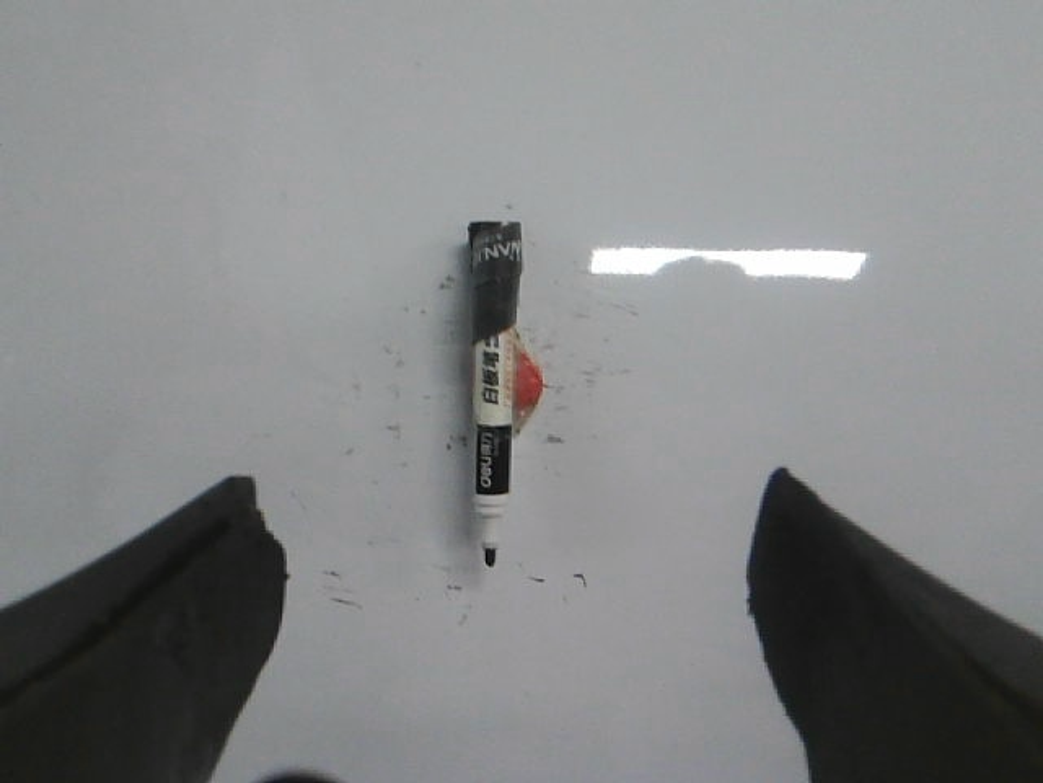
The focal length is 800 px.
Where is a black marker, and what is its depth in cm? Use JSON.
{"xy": [494, 240], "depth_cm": 31.1}
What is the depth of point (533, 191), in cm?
33.8
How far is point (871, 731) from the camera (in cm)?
8.2
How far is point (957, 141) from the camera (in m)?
0.335
